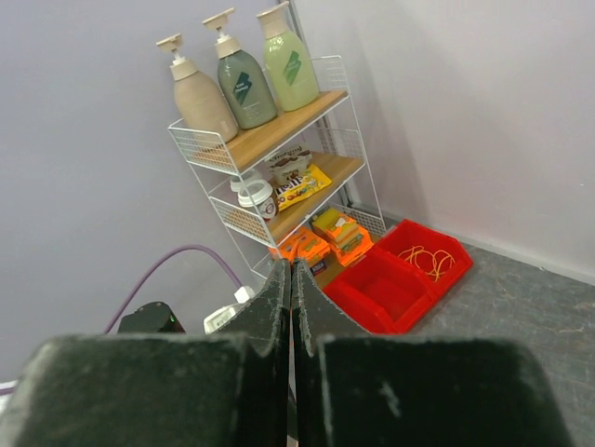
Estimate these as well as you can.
### Estimate the distance from the camera to the spot at <416, 207>. I need it in cm.
It's roughly 97.0 cm from the lens.

### What's the range from the camera to the spot at <323, 30>? I need it in cm.
I'd estimate 83.4 cm.

### Can you tell how far the spot at <493, 116> is from the camera? I need it in cm.
Its depth is about 66.4 cm.

